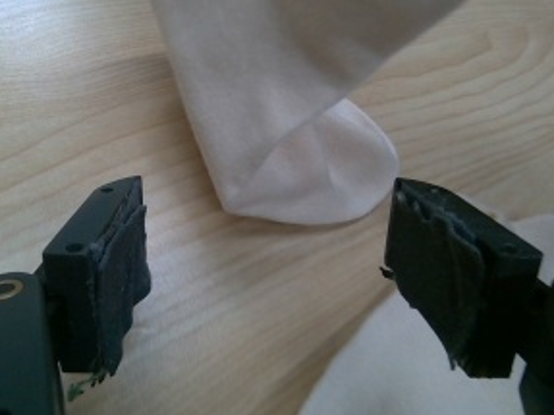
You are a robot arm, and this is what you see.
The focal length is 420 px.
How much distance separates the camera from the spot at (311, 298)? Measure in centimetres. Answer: Somewhere near 13.4 centimetres.
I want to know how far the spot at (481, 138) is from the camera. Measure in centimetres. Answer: Depth: 22.1 centimetres.
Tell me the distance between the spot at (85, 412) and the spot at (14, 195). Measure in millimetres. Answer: 61 millimetres or so.
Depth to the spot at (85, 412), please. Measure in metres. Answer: Roughly 0.092 metres from the viewpoint.
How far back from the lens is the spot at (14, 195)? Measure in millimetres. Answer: Around 109 millimetres.
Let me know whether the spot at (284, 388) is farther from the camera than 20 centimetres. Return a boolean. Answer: False
